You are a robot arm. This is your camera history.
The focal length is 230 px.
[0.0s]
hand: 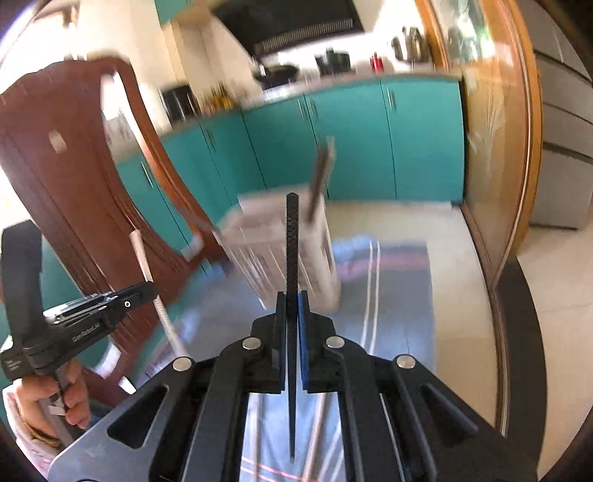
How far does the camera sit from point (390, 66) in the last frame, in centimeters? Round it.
110 cm.
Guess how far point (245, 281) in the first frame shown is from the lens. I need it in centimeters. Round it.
44 cm.
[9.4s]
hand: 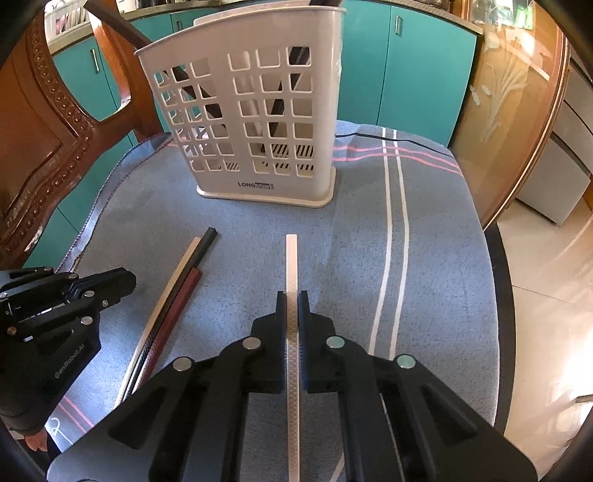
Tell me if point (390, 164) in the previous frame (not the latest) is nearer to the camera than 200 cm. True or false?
True.
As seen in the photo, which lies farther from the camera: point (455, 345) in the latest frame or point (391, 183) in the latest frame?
Point (391, 183) in the latest frame.
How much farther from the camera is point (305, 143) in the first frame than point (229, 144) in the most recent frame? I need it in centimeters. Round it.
108 cm.
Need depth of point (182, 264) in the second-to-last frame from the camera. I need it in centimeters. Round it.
39 cm.
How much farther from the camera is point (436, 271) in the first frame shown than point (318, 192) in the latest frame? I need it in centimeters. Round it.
65 cm.
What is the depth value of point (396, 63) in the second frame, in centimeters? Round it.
73 cm.
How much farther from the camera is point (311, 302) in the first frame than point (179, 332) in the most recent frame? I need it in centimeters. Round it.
21 cm.
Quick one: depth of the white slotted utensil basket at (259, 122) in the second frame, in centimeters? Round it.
14 cm.
